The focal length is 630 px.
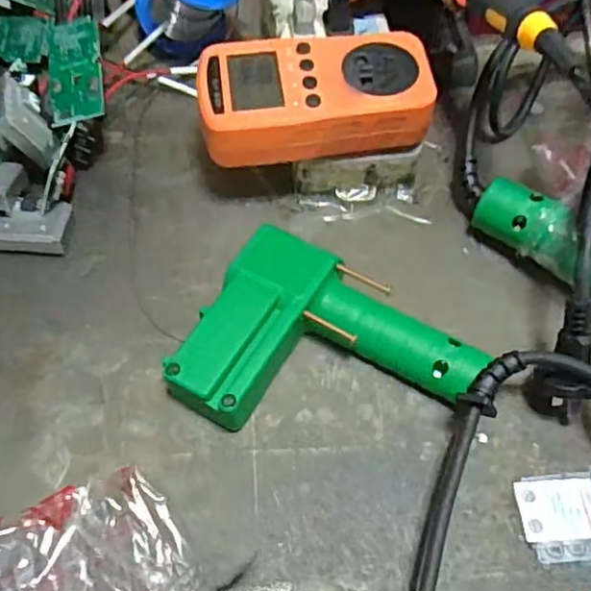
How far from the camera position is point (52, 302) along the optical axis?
0.354 m

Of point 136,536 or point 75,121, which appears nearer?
point 136,536

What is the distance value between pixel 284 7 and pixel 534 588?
0.380 metres

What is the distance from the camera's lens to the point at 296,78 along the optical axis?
0.356 m

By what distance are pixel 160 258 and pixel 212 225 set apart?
0.038 m

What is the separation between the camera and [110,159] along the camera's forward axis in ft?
1.349

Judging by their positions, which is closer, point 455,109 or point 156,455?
point 156,455

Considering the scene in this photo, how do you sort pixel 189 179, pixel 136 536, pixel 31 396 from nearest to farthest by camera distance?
pixel 136 536 < pixel 31 396 < pixel 189 179

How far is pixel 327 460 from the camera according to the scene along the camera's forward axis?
31.3cm

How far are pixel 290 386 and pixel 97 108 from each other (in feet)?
0.671

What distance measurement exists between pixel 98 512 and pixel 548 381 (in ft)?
0.759

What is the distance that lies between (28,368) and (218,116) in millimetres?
170

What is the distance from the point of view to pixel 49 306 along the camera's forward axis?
0.353 meters

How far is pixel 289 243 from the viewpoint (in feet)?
1.148

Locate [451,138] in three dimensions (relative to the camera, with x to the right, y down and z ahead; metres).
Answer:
(0.101, -0.101, 0.425)

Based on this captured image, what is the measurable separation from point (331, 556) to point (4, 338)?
21.1 centimetres

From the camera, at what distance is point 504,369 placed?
0.301m

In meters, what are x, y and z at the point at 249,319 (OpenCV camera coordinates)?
(-0.024, 0.013, 0.324)

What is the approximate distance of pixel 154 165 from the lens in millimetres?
411

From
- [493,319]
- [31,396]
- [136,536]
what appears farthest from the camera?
[493,319]

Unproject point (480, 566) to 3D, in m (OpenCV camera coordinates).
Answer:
(0.088, 0.129, 0.289)

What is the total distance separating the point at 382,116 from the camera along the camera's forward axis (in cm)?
35.3
